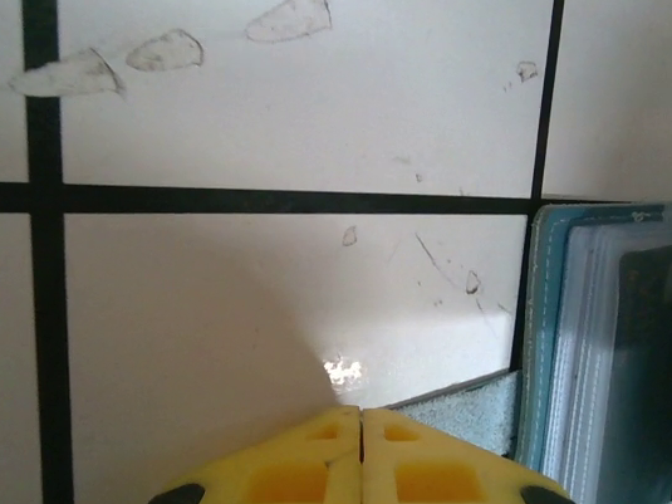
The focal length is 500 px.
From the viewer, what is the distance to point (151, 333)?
0.251 feet

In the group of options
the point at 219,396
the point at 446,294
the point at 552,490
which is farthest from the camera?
the point at 446,294

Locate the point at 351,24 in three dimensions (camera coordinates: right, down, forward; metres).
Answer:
(0.003, -0.039, 0.084)

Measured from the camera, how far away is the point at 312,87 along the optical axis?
0.083 metres

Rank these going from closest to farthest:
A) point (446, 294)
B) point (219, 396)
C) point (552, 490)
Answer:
point (552, 490) → point (219, 396) → point (446, 294)

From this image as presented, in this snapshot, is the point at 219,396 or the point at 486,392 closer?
the point at 219,396

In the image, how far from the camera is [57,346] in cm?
7.0

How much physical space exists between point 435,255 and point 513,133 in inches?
1.31

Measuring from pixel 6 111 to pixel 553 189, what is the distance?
0.361 ft

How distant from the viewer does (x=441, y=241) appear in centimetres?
10.4

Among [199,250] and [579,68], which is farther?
[579,68]

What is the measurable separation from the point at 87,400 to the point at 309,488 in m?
0.035

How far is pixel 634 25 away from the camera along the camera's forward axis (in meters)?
0.125

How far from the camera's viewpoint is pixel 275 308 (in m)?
0.086

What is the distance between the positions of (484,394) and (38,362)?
0.092 meters

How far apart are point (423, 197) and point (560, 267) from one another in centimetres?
4.2

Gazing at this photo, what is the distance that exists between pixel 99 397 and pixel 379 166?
0.060 meters

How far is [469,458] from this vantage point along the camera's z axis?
0.069 meters

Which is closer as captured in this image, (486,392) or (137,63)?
(137,63)

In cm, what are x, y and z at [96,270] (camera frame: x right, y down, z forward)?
(-3.4, 0.3, 7.1)

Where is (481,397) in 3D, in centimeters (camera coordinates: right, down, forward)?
(3.5, 3.5, 11.6)

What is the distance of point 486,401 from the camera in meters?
0.117

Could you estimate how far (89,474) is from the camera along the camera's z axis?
0.075 m
